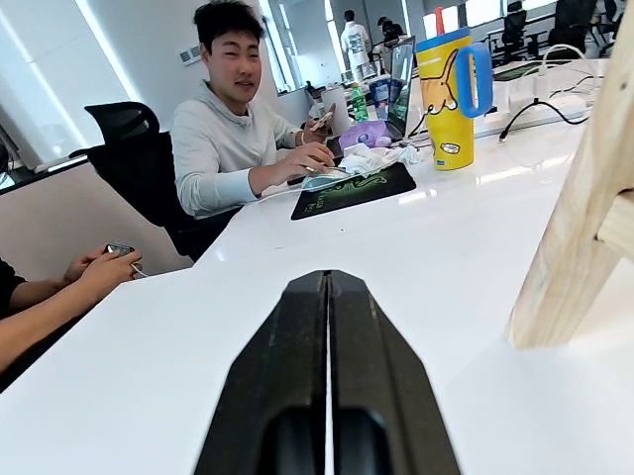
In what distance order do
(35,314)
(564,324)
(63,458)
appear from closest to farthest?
(564,324), (63,458), (35,314)

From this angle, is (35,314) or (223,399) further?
(35,314)

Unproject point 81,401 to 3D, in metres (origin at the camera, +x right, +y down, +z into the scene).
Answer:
(-0.243, 0.142, 0.301)

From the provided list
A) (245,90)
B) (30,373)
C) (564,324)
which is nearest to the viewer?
(564,324)

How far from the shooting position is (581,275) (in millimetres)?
164

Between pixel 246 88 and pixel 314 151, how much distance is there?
390mm

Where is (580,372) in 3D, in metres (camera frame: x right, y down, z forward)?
(0.162, 0.071, 0.189)

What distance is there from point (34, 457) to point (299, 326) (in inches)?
13.55

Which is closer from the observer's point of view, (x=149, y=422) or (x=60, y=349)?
(x=149, y=422)

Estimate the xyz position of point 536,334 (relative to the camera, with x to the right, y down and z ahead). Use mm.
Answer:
(144, 51, 203)

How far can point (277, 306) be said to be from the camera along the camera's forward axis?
0.247ft

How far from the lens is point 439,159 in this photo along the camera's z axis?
562mm

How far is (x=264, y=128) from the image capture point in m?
1.117

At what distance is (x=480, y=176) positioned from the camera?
49.7 cm

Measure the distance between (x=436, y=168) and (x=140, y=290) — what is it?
0.579 metres

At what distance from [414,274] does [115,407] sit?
1.055ft

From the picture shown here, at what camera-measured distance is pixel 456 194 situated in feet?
1.529

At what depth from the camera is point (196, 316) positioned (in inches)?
14.89

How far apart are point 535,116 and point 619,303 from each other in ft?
1.898

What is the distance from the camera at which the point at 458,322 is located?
0.828 ft

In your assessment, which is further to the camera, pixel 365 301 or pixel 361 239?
pixel 361 239

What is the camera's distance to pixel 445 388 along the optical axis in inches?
8.10

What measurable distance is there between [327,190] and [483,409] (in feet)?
1.836
